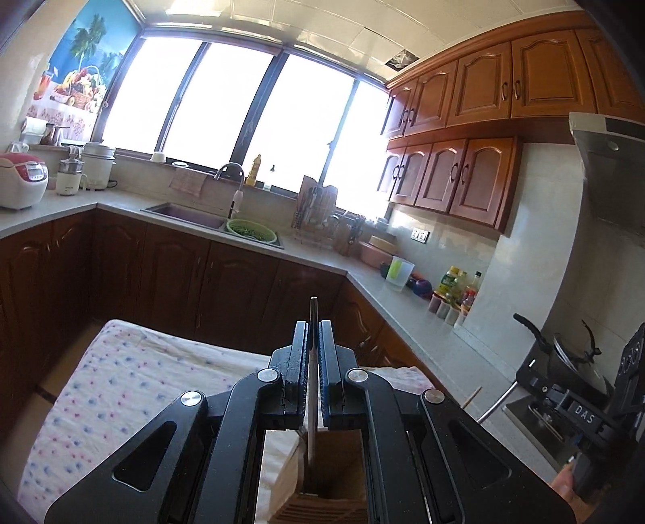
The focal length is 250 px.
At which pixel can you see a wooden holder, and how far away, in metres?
(339, 476), 0.200 metres

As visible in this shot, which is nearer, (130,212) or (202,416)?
(202,416)

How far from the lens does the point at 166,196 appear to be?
4.841 feet

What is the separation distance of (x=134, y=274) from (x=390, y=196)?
5.336 ft

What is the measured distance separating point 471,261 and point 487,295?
40.7cm

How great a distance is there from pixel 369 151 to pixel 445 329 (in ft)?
5.117

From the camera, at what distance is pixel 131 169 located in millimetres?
1370

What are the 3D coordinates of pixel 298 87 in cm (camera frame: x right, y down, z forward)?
(-9.0, -140.6, 161.2)

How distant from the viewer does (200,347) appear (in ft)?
1.449

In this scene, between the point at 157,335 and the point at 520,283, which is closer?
the point at 157,335

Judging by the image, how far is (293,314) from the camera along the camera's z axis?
1338 millimetres

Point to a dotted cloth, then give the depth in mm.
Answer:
[121, 383], 276 mm

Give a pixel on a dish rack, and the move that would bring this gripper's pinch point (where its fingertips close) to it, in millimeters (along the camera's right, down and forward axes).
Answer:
(317, 218), offset (43, -327, 1425)

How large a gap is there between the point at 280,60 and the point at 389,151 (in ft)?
3.803

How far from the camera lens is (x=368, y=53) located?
4.304 ft

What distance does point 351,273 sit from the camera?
1.278 m

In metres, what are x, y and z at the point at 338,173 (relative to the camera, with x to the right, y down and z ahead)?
(0.228, -0.724, 1.893)

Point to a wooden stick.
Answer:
[472, 397]

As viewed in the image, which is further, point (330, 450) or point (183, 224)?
point (183, 224)

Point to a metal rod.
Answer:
(496, 406)

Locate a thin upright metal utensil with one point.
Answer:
(311, 403)

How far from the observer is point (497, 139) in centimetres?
76.0

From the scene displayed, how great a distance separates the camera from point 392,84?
5.059 feet
